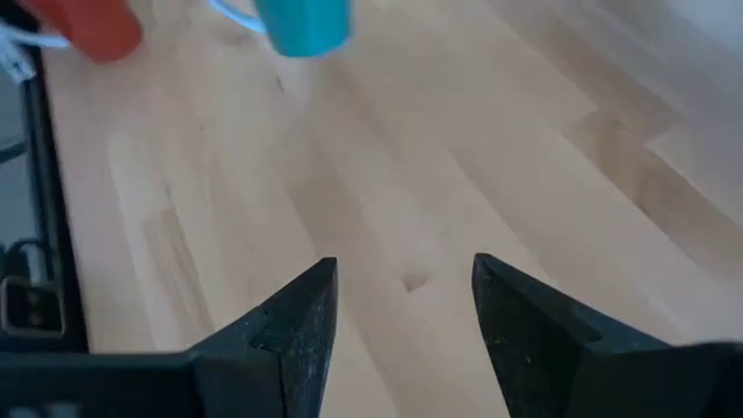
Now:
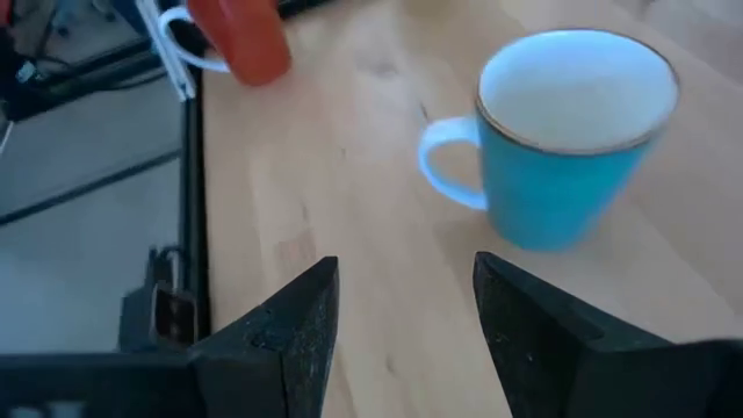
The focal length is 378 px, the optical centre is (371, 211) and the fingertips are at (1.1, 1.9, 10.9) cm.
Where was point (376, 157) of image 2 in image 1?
[237, 129]
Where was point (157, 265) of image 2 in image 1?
[7, 260]
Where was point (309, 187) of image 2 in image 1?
[171, 164]
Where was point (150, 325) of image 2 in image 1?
[2, 318]
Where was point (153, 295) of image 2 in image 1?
[3, 290]
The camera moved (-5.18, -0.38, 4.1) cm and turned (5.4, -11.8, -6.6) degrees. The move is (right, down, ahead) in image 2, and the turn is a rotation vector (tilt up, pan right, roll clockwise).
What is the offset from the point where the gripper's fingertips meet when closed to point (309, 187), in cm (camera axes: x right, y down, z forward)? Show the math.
Match in image 1: (171, 164)
Lens distortion: small
Without the rotation = (171, 164) rotated by (-5.4, 11.8, 6.6) degrees = (267, 186)
Parallax in x = 267 - 309 = -42 px
Pixels from centre = 267 - 371 = -104 px
Depth = (focal length × move right - pixels from centre × move ahead) / parallax = (378 × (-5.18) - (-104) × 4.1) / (-42) = (-1958.04 - (-426.4)) / (-42) = -1531.64 / (-42) = 36.5 cm
Right of the camera = (x - centre x) × depth / focal length = (309 - 371) × 36.5 / 378 = -6.0 cm
Down from the camera = (y - centre y) × depth / focal length = (187 - 211) × 36.5 / 378 = -2.3 cm
From the fingertips = (right, down, depth) - fingertips = (-6.0, -2.3, 36.5) - (1.1, 1.9, 10.9) = (-7.1, -4.2, 25.6) cm
Would the fingertips close on that exact spot? no
